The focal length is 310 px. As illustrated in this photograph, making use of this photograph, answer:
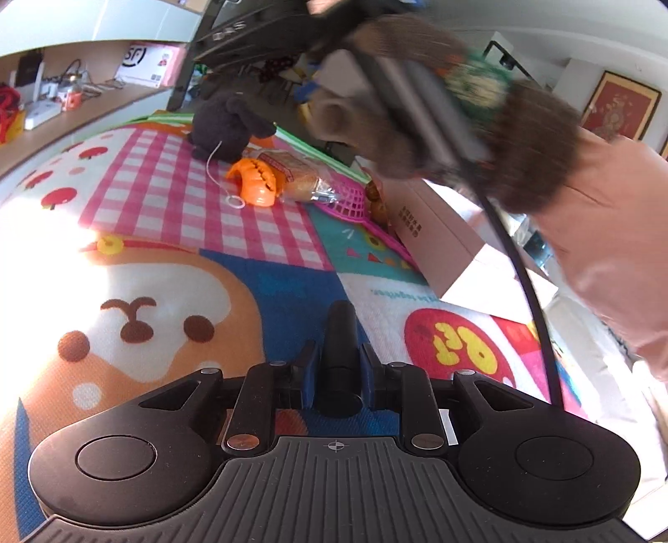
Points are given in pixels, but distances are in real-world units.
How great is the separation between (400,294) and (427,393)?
190 millimetres

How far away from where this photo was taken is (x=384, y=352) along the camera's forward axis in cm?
20.1

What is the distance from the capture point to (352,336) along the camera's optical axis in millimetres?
151

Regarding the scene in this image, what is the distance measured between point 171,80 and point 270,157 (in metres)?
1.823

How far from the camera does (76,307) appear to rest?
0.111 meters

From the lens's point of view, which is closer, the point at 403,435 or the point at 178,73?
the point at 403,435

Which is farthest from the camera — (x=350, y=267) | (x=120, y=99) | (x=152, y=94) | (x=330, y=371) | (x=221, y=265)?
(x=152, y=94)

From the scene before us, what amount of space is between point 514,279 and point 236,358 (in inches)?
11.06

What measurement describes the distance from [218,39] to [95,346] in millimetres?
185

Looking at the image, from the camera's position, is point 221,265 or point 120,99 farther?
point 120,99

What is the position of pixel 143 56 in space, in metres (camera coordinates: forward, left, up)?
(1.184, 1.079, 1.238)

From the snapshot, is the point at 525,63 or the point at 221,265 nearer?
the point at 221,265

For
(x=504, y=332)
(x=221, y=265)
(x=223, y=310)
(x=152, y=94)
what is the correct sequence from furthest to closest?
(x=152, y=94)
(x=504, y=332)
(x=221, y=265)
(x=223, y=310)

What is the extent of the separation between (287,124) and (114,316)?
3.001m

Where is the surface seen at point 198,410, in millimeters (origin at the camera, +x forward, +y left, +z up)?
(69, 35, -34)

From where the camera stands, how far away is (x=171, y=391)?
77 mm

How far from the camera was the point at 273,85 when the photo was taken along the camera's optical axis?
3.372 meters

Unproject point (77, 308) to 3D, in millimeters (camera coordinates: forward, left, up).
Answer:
(112, 123, -15)

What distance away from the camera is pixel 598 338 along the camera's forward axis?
3.399 ft

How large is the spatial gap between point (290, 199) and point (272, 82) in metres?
3.929

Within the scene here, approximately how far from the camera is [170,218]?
0.192 m

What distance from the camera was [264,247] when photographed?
0.735 ft

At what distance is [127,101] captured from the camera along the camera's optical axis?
1.024 metres
